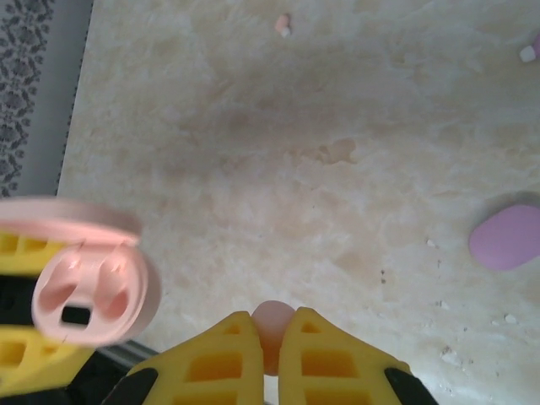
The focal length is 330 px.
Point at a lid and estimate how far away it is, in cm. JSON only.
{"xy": [49, 218], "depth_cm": 11.0}
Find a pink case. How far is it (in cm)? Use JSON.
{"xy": [98, 278], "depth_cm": 13.6}
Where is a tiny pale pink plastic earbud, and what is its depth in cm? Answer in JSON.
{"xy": [282, 27], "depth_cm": 40.1}
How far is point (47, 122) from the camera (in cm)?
63.7
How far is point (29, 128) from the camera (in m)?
0.611
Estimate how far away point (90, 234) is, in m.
0.128
